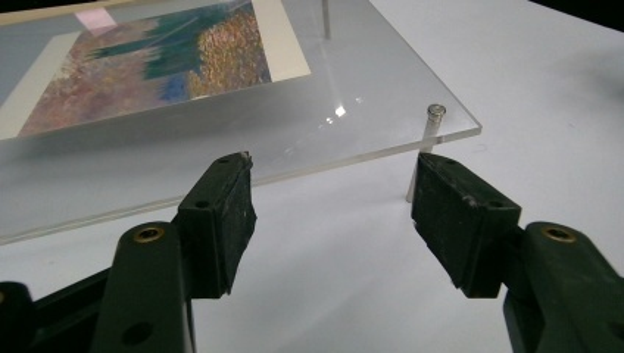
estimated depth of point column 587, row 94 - 310 millimetres
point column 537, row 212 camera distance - 200 millimetres
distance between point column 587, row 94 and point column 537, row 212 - 197 millimetres
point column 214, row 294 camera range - 80 millimetres
